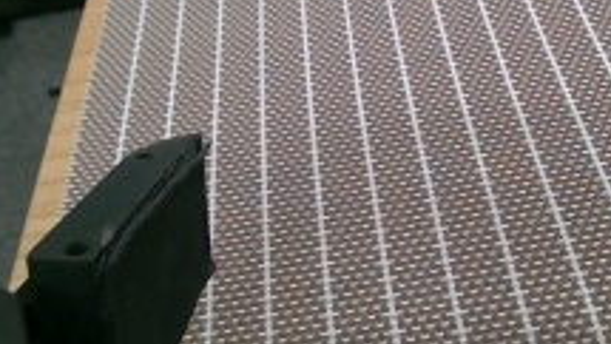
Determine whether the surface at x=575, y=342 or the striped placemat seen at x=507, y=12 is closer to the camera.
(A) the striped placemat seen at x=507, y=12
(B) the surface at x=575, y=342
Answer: (B) the surface at x=575, y=342
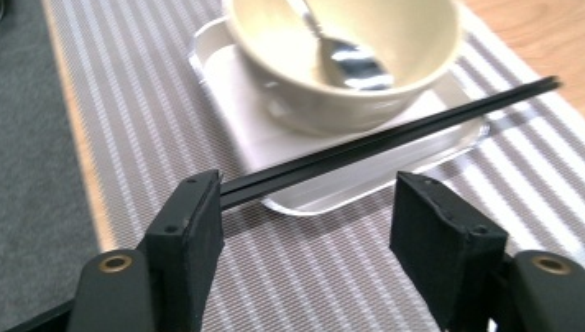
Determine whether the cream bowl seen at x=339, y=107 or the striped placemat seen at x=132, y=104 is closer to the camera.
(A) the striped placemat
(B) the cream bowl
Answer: (B) the cream bowl
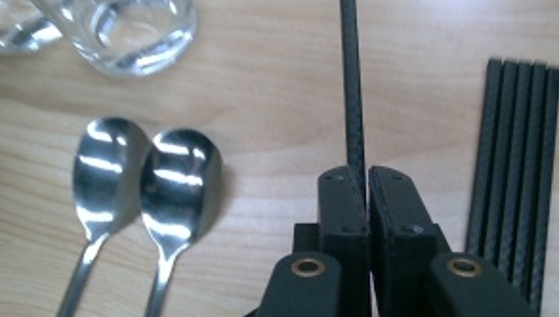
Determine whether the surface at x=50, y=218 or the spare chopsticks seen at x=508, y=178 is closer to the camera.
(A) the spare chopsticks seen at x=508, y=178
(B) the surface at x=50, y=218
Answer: (A) the spare chopsticks seen at x=508, y=178
